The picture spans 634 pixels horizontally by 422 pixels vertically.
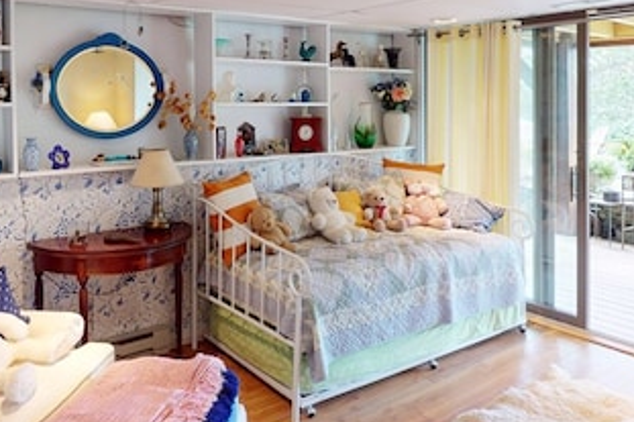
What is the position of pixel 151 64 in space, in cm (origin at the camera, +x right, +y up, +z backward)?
(-104, 92, -352)

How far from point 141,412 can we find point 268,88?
284cm

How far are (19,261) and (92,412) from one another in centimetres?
150

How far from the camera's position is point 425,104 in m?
5.10

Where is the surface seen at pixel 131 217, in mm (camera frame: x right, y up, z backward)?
(-1140, -40, -3483)

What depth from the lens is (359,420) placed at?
3.11 m

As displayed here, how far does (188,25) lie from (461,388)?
106 inches

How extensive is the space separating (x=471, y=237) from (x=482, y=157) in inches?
36.1

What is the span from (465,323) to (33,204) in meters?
2.69

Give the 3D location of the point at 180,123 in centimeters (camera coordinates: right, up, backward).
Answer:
(-91, 58, -378)

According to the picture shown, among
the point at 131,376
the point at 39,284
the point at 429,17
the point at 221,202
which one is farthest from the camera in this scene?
the point at 429,17

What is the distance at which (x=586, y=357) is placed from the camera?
13.2 ft

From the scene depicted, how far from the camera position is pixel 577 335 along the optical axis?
438cm

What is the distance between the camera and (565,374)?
3727 millimetres

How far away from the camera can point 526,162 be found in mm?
4662

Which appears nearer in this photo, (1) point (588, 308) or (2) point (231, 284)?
(2) point (231, 284)

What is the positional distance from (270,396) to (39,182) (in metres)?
1.72

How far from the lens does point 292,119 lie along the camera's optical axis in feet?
14.4

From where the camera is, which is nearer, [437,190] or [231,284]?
[231,284]

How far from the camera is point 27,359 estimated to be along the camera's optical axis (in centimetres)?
229

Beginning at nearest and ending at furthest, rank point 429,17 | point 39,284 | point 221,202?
point 39,284 → point 221,202 → point 429,17

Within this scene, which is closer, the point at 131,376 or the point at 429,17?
the point at 131,376

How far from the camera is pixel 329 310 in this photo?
3047 millimetres
